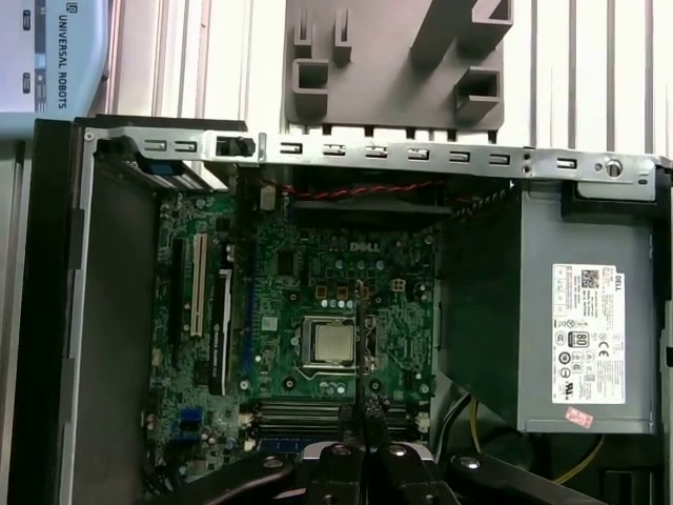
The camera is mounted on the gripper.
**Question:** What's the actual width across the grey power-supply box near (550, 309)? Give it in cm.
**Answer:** 15.3 cm.

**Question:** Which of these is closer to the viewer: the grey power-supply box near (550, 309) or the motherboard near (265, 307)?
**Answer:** The grey power-supply box.

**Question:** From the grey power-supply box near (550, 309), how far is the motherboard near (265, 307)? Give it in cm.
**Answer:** 22.5 cm.

